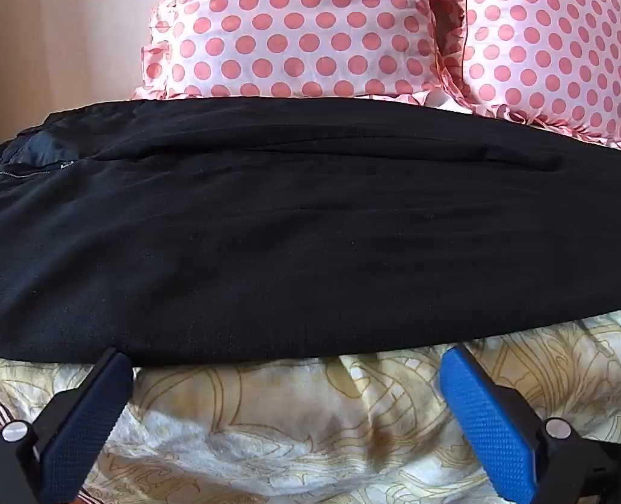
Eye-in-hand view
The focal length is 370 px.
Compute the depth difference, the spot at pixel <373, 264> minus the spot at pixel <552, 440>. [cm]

10.0

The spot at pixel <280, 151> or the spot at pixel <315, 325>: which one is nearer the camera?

spot at pixel <315, 325>

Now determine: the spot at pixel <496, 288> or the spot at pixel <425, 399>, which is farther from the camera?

spot at pixel <496, 288>

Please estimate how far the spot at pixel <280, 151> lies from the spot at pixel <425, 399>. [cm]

21.8

